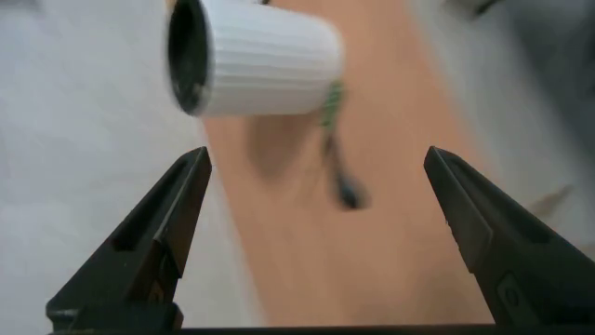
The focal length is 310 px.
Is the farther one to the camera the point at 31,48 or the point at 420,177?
the point at 31,48

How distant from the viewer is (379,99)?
35.2 centimetres

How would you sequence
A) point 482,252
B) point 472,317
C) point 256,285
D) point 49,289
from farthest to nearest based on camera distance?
point 256,285 > point 49,289 > point 472,317 > point 482,252

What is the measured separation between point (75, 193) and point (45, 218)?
53 mm

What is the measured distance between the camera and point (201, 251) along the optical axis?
1.823 ft

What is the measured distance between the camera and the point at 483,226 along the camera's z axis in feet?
0.281

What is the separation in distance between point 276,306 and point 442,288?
37.8 centimetres

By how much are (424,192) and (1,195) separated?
0.574 metres

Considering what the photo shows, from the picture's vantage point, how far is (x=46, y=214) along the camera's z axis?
1.485 ft

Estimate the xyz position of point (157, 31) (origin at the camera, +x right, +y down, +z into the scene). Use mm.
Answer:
(-295, -299, 638)

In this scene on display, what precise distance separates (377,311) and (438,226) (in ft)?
0.508

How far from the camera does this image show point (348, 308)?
439 mm

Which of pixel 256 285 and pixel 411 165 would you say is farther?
pixel 256 285

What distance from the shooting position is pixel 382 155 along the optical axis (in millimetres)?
358

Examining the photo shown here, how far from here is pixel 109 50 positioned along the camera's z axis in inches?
22.55

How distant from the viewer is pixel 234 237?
1.960 feet

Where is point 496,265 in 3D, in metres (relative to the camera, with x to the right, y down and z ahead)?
(0.054, 0.025, 0.081)
